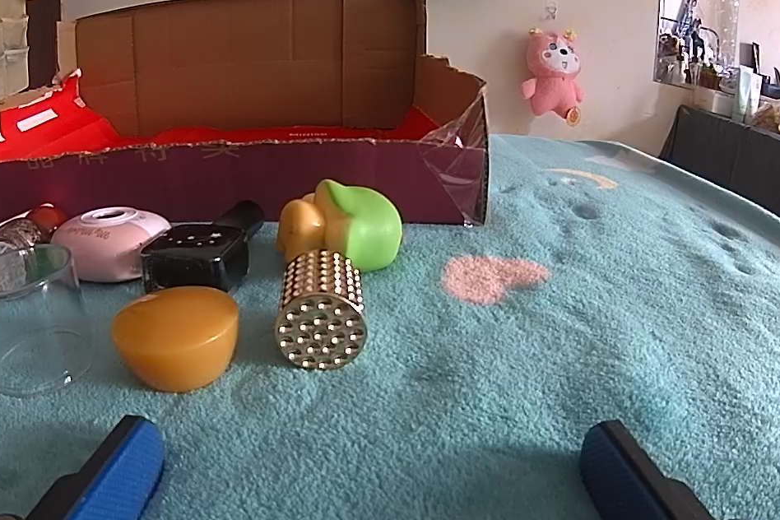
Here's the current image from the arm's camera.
in the frame, does the pink heart seen at (477, 280) sit left or right of the studded gold cylinder seen at (322, 318)?
Right.
In relation to the pink heart seen at (477, 280), is the green-and-yellow toy seen at (354, 220) right or left in the image?
Left.
Does the studded gold cylinder seen at (322, 318) measure under 4.4 cm across?
Yes.
Is the green-and-yellow toy seen at (354, 220) down or up from the studded gold cylinder seen at (322, 318) as it appears in the image?
Up.
Which is true of the pink heart seen at (477, 280) compared with the studded gold cylinder seen at (322, 318): it is farther from the camera, or it is closer to the camera?
Farther.
